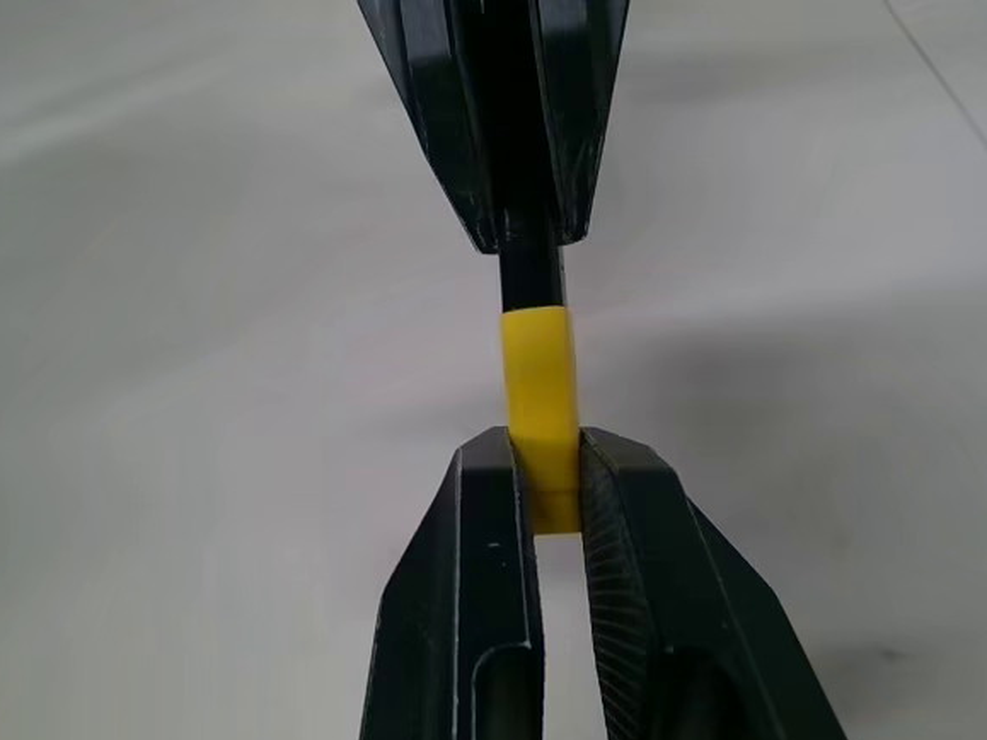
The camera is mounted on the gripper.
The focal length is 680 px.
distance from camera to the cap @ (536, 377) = 9 cm.
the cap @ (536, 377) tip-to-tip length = 3 cm.
